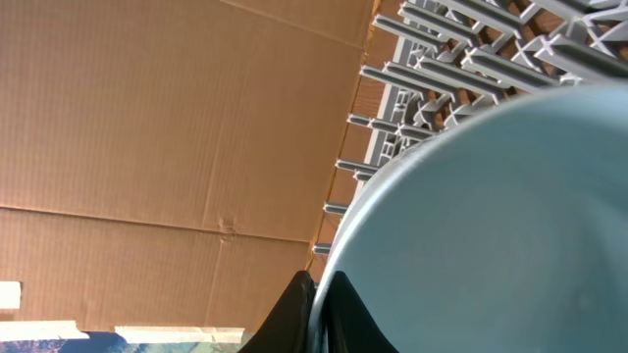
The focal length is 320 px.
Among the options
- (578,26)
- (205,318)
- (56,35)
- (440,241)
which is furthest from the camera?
(205,318)

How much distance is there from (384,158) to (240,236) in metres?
0.310

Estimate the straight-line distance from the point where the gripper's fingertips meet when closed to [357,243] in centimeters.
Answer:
2.5

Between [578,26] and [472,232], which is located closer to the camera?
[472,232]

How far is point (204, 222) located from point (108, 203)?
152 millimetres

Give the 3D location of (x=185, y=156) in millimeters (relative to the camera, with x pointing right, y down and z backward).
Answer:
(-215, -33, -526)

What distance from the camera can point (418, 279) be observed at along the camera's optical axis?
0.403 feet

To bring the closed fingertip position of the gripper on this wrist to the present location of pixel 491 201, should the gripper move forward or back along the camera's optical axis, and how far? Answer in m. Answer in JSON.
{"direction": "forward", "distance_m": 0.027}

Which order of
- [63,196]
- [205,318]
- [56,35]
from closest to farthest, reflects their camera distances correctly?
[56,35] < [63,196] < [205,318]

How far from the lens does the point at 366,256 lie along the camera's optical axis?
11.3 cm

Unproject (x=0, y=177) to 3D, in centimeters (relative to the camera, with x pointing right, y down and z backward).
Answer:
(-46.0, 0.2, -46.1)

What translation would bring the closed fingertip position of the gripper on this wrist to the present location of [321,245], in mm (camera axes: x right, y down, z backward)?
(7, 50, -292)

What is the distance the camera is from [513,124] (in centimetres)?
11.1

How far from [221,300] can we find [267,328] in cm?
60.6

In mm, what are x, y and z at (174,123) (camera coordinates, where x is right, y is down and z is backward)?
(-227, -86, -509)

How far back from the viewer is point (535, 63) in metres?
0.239

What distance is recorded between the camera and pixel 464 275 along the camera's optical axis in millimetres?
129

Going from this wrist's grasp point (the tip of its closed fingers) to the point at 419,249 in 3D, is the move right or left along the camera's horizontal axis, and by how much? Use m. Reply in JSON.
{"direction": "right", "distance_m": 0.040}

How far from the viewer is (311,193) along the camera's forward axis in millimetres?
608

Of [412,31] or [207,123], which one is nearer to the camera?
[412,31]

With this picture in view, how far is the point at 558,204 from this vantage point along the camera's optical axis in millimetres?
128

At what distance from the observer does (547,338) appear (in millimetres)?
130

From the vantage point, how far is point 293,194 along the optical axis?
0.597 m

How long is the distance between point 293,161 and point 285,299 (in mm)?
511

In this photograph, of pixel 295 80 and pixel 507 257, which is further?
pixel 295 80

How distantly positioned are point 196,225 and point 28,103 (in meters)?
0.296

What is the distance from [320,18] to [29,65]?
434 millimetres
